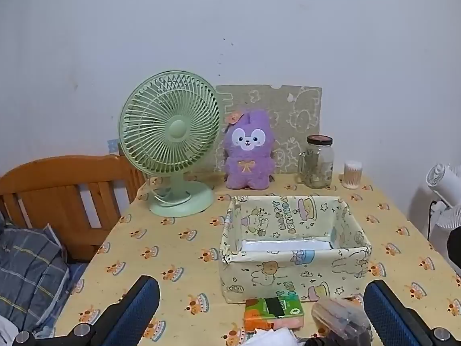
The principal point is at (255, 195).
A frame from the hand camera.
Where would the green-and-orange tissue pack be in the camera's coordinate system (x right, y down, z forward)? Give x, y, z in millimeters.
Answer:
17, 127, 276
Roughly where is the green desk fan relative to the camera, in millimeters? Use x right, y down, z forward for the axes and give x, y, z.
Answer:
-164, -131, 423
Give the 3D coordinates of the purple plush bunny relative to the camera origin, in millimeters, with the axis convention x right, y down, z forward.
Answer:
-31, -145, 641
